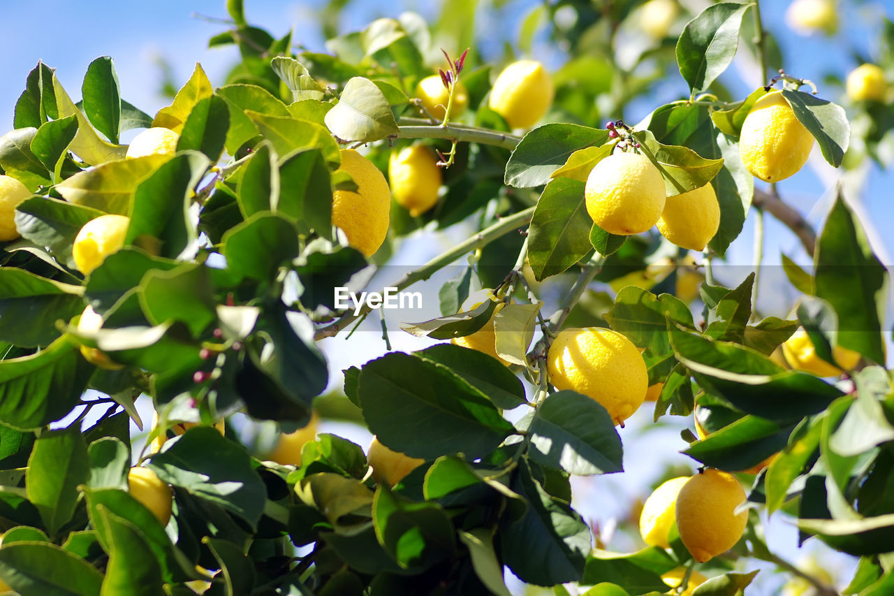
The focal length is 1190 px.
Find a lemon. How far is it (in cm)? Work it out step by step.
Pixel: (363, 204)
Opposite edges: (356, 151), (367, 256)
Size in the image = sqrt((367 - 356)**2 + (256 - 151)**2) = 106 px
Real size ~ 7.7 cm
Depth = focal length * real size / size in the image = 1190 * 7.7 / 106 = 86.4 cm
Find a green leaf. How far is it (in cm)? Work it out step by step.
Pixel: (427, 409)
Opposite edges: (360, 380), (503, 439)
Size in the image = sqrt((503 - 360)**2 + (439 - 380)**2) = 155 px
Real size ~ 10.6 cm
Depth = focal length * real size / size in the image = 1190 * 10.6 / 155 = 81.4 cm
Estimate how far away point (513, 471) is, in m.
0.815
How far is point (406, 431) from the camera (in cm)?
80.8
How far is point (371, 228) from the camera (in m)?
0.875
